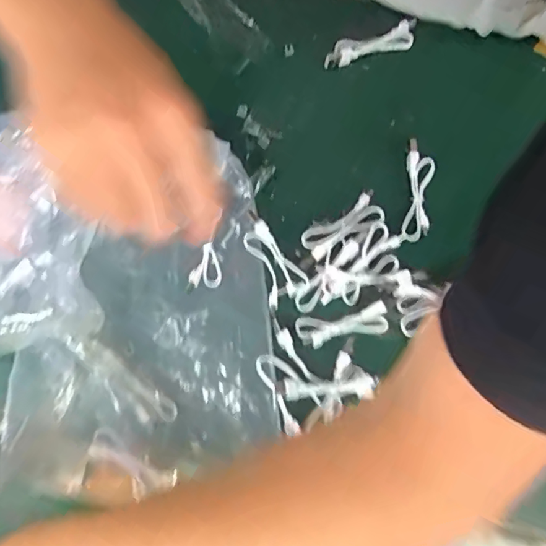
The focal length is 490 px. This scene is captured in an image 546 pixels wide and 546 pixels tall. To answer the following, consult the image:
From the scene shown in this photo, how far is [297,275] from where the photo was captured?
37.0 centimetres

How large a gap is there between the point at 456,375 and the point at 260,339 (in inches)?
7.23

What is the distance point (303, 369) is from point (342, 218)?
0.12 meters

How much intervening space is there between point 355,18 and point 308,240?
0.656 feet

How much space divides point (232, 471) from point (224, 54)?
0.34 m

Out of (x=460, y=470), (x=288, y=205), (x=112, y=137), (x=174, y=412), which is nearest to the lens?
(x=460, y=470)

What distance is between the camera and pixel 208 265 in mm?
373

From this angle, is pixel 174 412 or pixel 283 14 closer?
pixel 174 412

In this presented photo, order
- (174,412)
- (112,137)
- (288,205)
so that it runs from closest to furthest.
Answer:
(112,137), (174,412), (288,205)

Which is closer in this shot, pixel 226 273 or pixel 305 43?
pixel 226 273

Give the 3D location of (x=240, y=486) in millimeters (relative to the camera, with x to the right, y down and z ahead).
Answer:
(-15, 102, 234)

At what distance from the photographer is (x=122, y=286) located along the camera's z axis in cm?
38.2

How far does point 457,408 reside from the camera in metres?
0.19

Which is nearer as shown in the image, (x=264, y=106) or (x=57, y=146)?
(x=57, y=146)

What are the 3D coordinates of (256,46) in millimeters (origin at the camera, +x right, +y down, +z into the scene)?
(-14, -194, 420)

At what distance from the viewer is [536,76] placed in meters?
0.41

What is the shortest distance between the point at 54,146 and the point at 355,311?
0.23m

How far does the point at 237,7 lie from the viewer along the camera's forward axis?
0.43 metres

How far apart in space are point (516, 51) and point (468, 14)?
3.14 inches

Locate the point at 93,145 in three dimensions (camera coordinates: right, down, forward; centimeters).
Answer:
(-8.1, -5.8, 22.2)

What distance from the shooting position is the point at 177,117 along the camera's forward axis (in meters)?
0.23

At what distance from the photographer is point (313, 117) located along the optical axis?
409 mm

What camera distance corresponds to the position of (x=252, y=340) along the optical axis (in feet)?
1.19
